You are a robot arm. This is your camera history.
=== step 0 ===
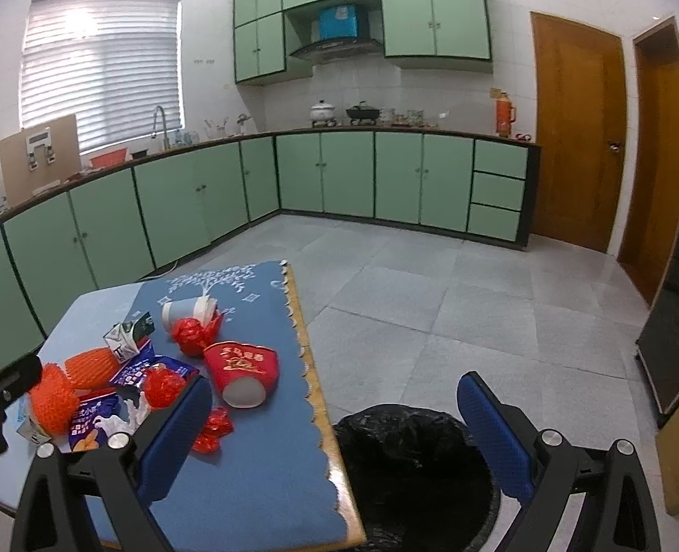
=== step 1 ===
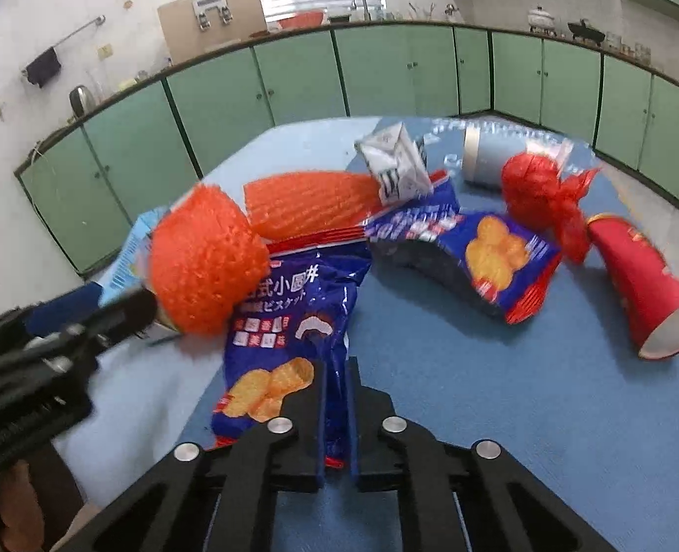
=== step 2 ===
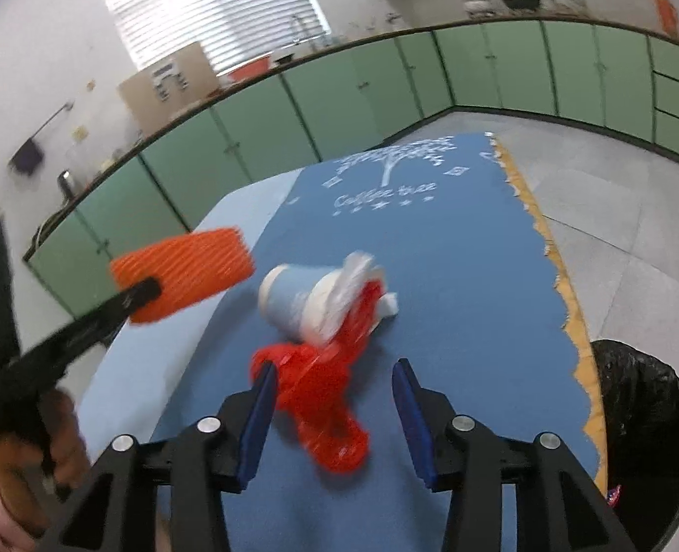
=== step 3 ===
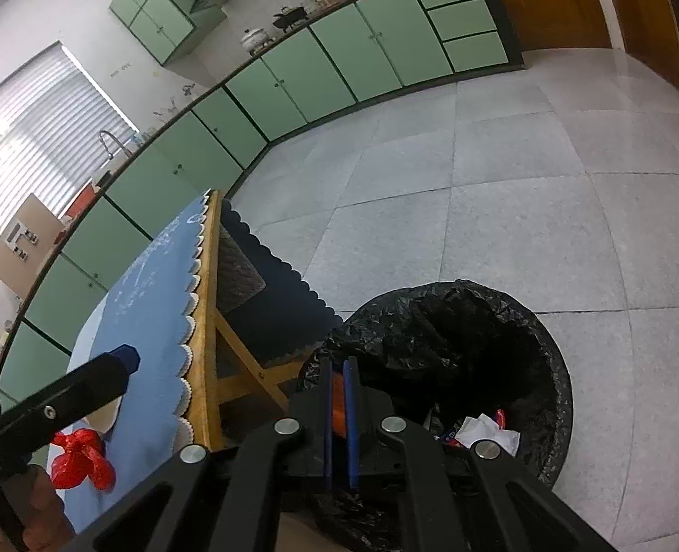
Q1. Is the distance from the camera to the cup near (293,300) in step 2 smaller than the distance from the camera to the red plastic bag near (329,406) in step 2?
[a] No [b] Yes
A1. [a]

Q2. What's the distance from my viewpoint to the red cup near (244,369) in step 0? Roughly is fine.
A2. 1 ft

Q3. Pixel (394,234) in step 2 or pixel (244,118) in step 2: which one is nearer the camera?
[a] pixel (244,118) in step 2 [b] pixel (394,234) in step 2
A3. [b]

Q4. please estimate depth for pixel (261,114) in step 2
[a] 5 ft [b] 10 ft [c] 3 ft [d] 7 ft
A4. [a]

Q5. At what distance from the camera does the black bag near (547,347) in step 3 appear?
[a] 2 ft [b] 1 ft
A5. [b]

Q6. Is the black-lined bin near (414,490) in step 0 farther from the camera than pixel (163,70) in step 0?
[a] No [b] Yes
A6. [a]

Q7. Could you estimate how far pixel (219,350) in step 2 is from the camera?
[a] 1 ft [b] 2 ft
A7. [a]

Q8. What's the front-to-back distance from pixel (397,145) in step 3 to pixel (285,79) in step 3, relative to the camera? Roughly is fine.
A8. 2 ft

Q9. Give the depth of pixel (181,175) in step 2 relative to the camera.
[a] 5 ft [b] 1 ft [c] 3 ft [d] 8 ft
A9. [a]

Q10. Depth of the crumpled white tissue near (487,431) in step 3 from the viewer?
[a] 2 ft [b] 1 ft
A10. [b]

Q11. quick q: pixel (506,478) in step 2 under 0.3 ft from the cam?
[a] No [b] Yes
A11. [b]

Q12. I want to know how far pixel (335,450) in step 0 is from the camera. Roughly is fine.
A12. 1 ft

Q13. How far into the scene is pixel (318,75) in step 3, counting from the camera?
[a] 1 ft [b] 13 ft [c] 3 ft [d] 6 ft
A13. [d]

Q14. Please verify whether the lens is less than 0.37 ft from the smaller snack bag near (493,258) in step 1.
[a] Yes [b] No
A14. [b]

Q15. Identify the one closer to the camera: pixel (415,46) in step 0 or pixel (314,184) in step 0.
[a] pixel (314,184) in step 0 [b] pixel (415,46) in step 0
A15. [b]

